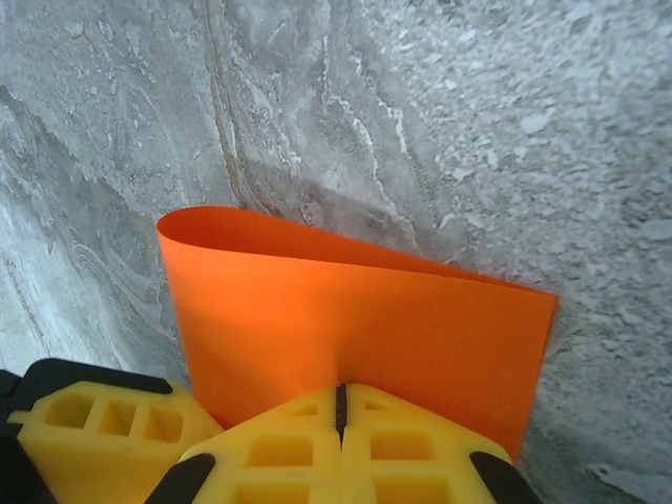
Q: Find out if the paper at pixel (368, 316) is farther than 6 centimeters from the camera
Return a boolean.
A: True
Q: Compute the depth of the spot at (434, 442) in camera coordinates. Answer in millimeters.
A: 67 millimeters
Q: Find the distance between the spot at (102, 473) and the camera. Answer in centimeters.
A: 10.9 centimeters
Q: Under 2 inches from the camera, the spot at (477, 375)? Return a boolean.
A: False
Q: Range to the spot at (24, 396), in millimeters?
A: 108 millimeters
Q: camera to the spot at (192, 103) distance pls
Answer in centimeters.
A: 11.4 centimeters
